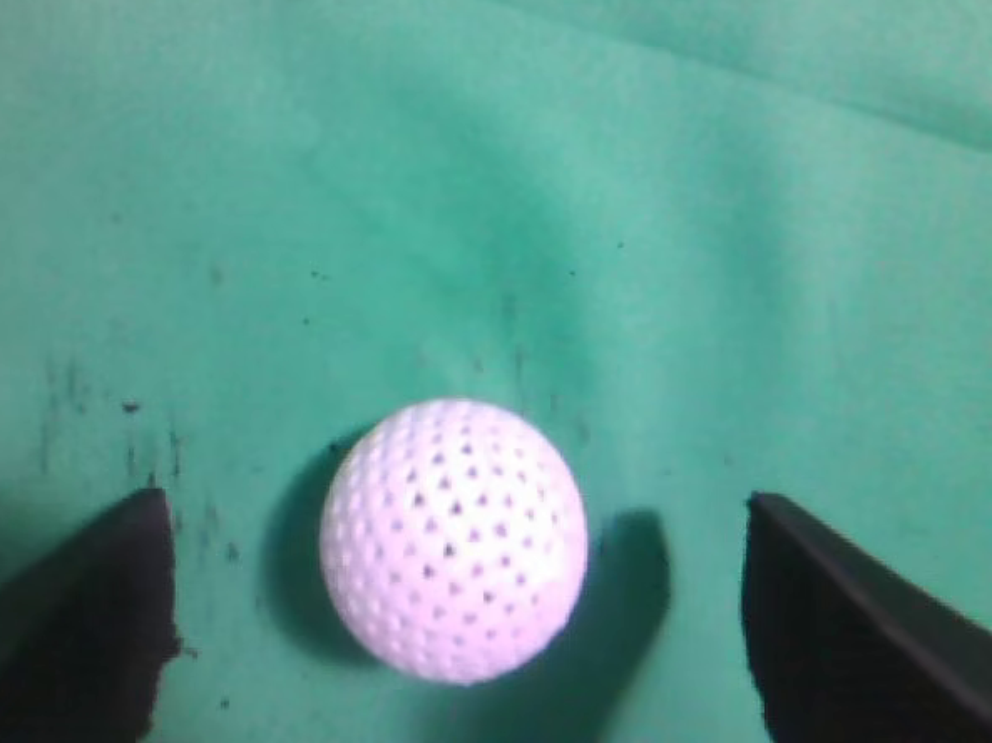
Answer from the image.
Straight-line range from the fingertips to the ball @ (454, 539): 10 mm.
